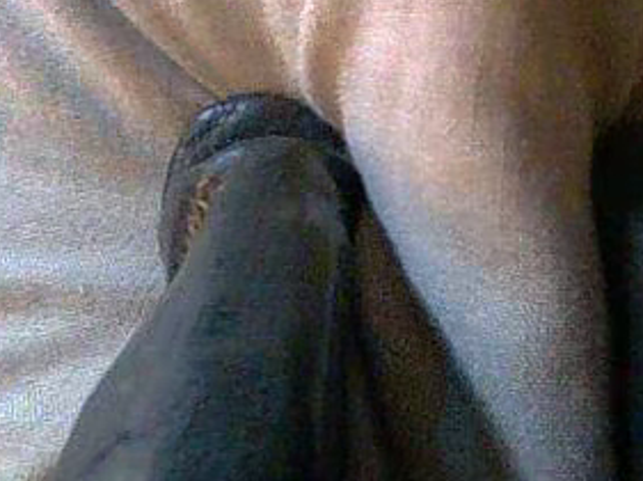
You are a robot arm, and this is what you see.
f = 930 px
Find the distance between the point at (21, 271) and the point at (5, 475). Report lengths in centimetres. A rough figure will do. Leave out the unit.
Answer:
2
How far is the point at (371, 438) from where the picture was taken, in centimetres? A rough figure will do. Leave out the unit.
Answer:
8
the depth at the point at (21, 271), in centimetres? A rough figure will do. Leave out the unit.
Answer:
11
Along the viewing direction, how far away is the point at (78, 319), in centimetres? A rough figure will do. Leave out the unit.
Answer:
11
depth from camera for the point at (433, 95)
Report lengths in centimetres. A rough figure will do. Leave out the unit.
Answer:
7
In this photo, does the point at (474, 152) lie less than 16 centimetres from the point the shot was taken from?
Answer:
Yes
